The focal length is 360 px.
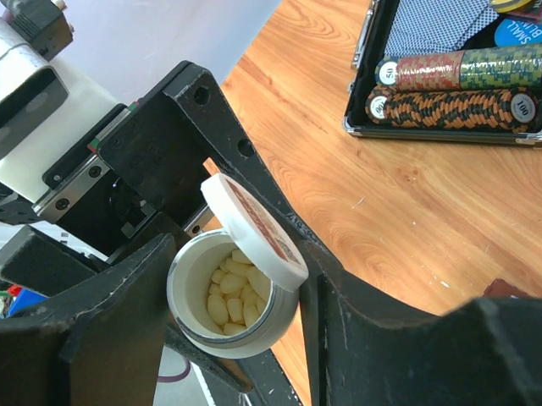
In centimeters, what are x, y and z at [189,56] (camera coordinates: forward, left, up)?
(68.3, 15.7, 28.0)

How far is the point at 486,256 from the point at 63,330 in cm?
38.1

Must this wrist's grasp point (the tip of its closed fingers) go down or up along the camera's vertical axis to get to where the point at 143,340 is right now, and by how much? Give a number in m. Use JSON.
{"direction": "down", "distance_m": 0.024}

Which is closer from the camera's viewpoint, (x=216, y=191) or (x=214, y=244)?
(x=216, y=191)

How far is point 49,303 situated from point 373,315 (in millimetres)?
71

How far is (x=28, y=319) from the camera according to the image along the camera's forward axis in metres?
0.065

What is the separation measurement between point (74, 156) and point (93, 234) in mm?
41

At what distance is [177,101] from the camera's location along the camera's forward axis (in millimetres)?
155

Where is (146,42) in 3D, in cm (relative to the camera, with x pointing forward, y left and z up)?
(62.9, 22.2, 28.5)

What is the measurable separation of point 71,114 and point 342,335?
0.475ft

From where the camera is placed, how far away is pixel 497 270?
34.8cm

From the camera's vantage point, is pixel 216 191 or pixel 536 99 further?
pixel 536 99

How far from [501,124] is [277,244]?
1.088 ft

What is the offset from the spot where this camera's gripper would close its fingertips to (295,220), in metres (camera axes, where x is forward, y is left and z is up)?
(0.031, -0.026, 0.009)

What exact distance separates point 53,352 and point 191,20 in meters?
0.692

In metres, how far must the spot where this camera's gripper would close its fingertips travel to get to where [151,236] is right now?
0.063

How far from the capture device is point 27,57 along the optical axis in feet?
0.374

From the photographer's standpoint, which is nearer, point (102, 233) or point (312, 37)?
point (102, 233)

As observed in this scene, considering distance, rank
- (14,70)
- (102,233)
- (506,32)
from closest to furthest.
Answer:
(14,70)
(102,233)
(506,32)

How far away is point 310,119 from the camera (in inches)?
21.08

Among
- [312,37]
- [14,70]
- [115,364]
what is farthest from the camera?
[312,37]

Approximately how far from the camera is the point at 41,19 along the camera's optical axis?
10.9 cm

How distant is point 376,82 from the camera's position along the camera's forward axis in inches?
18.12

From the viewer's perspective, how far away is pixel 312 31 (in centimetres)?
58.0

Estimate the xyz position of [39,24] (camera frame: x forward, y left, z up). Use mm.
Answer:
(110, 74, 57)

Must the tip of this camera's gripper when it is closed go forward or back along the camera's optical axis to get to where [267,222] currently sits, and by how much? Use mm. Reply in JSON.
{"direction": "back", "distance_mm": 32}

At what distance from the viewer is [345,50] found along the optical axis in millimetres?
529
